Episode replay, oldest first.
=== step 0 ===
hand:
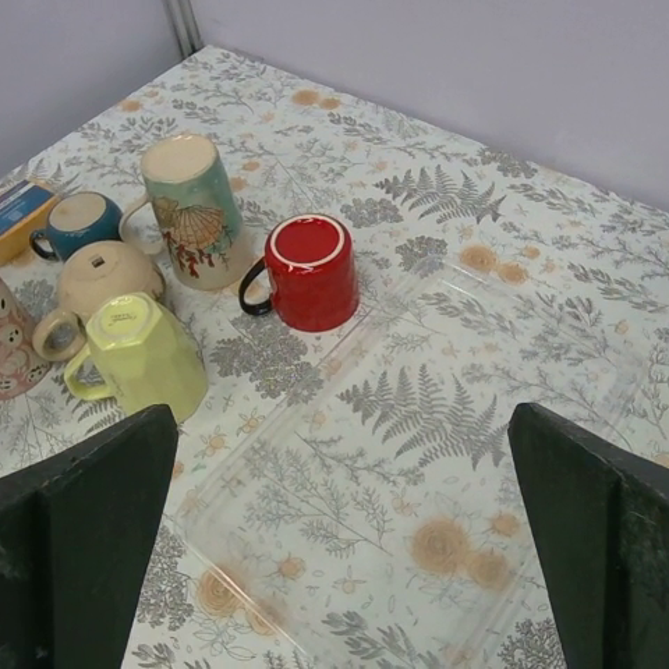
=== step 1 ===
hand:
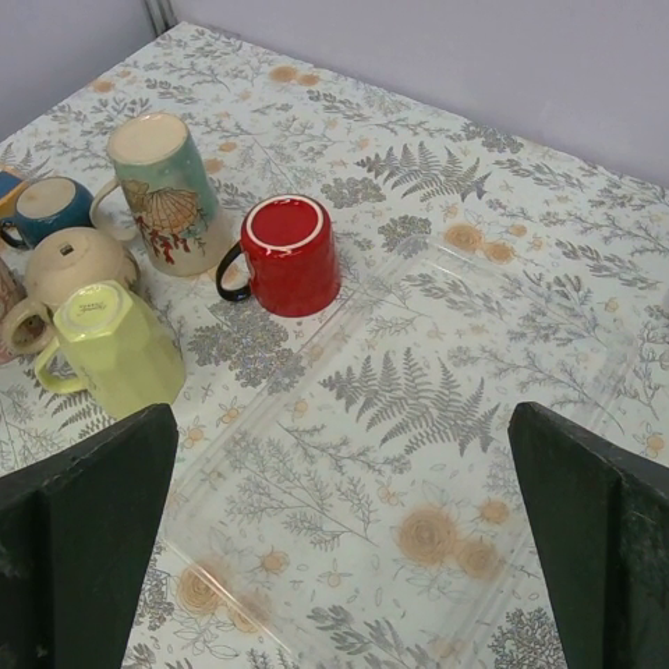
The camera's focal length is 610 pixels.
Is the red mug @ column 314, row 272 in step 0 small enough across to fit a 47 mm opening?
no
